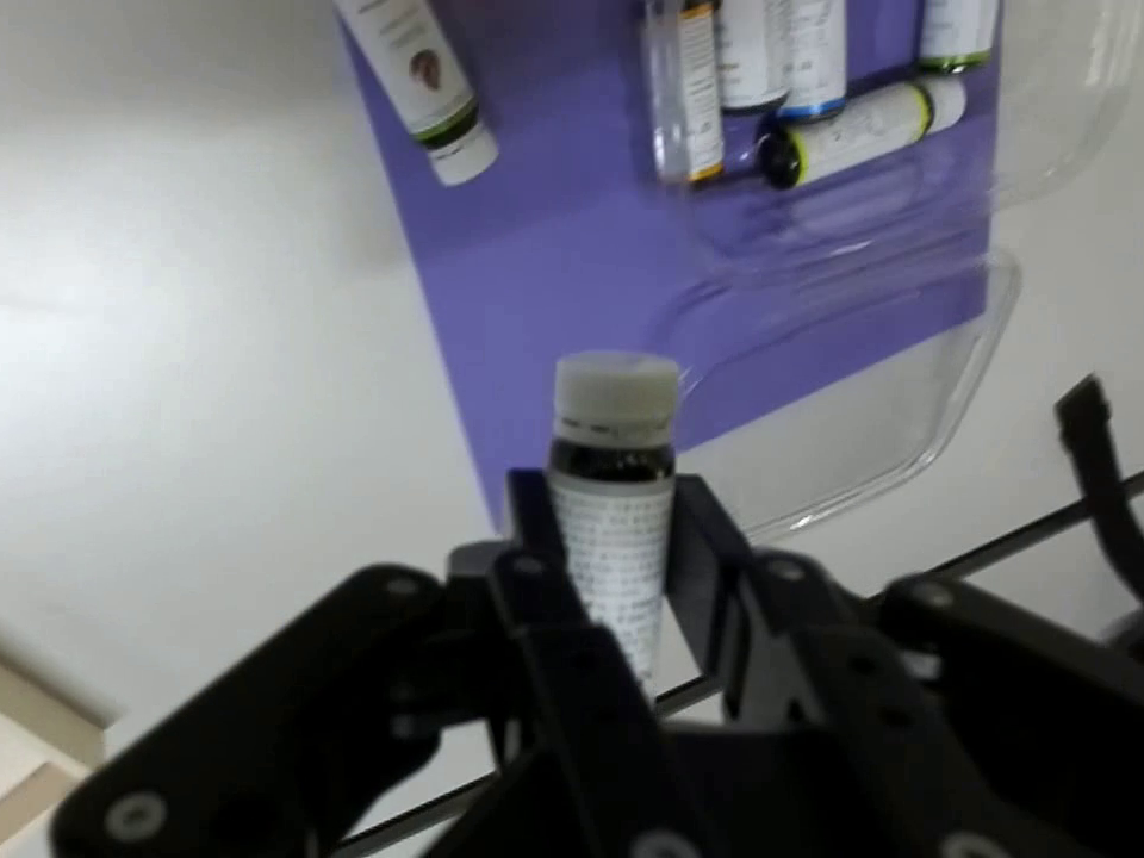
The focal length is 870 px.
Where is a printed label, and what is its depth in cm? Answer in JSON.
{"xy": [751, 61], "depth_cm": 29.4}
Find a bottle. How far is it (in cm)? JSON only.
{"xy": [915, 109], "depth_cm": 33.0}
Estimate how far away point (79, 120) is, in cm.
26.3
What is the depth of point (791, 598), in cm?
12.1
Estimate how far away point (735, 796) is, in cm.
8.7
